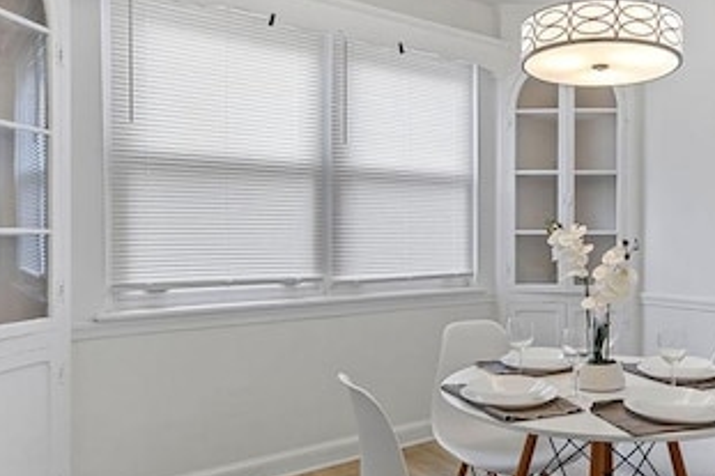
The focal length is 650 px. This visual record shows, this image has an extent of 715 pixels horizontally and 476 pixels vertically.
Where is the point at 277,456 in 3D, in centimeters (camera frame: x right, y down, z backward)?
(-37, 111, -347)

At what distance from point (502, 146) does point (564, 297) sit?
1.06 metres

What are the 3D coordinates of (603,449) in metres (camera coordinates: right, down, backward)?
(0.69, 0.60, -1.72)

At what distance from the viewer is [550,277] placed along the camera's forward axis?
13.2 feet

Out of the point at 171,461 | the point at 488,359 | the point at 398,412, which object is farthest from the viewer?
the point at 398,412

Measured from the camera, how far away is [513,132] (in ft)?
13.3

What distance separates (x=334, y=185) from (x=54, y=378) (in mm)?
1548

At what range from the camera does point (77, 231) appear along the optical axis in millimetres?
3099

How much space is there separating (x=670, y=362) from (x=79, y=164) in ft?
8.33

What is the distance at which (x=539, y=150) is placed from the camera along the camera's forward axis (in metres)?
4.05

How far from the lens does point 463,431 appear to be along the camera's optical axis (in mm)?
2519

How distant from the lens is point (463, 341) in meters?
2.74

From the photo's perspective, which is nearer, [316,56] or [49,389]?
[49,389]

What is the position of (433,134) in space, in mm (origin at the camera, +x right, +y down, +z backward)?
(488, -634, -3968)

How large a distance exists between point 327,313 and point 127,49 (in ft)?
5.12

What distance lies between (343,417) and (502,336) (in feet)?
4.05

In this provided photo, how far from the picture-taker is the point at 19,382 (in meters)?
2.79

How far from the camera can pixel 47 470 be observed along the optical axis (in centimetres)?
290

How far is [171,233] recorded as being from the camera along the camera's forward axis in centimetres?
329

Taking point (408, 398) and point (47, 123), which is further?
point (408, 398)

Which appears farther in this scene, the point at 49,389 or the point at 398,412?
the point at 398,412

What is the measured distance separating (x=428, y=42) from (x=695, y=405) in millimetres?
2731

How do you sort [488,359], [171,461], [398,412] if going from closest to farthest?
1. [488,359]
2. [171,461]
3. [398,412]
